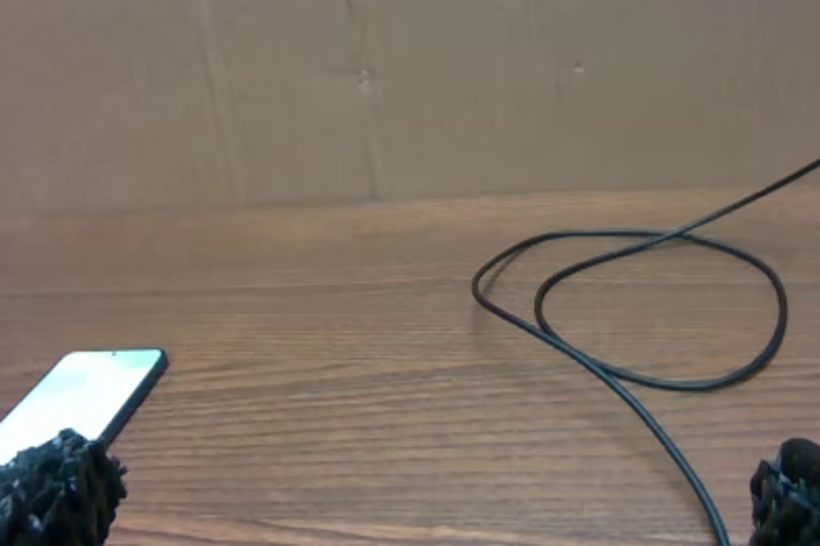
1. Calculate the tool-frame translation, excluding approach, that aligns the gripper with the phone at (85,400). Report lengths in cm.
The gripper should go 21.9 cm left and 19.3 cm down.
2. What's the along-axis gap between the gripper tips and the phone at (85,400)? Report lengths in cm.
I'd say 25.0 cm.
